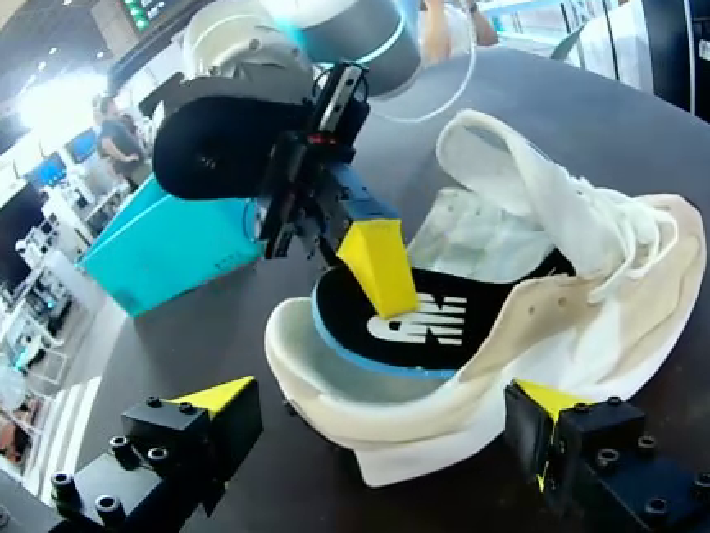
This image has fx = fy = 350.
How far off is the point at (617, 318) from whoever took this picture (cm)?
Approx. 13.2 centimeters.
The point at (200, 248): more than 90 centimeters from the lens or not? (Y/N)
N.
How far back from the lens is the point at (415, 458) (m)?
Approx. 0.168 meters.
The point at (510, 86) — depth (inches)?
Approx. 21.3 inches.
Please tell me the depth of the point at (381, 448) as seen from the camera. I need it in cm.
Approx. 16.4 centimeters.
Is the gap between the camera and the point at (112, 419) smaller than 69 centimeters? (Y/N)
Y.
